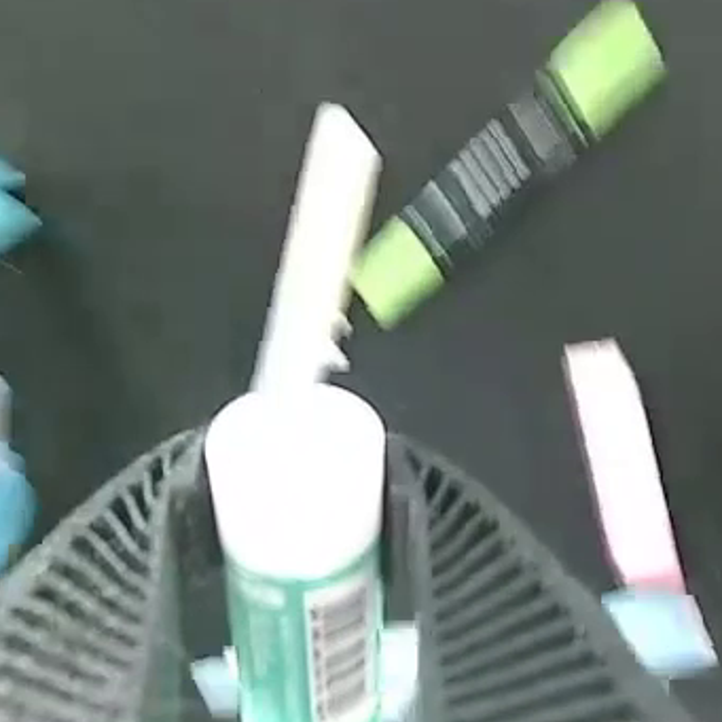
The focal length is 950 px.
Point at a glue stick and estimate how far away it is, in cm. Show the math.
Position in the image: (606, 66)
Edges: (367, 303), (644, 26)
Apparent size = √((644 − 367)² + (303 − 26)²) = 392 px
True size ≈ 13.1 cm
Distance from the camera = focal length × true size / apparent size = 950 × 13.1 / 392 = 31.7 cm
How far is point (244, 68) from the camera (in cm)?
32.9
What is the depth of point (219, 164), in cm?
32.1
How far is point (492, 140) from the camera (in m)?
0.315
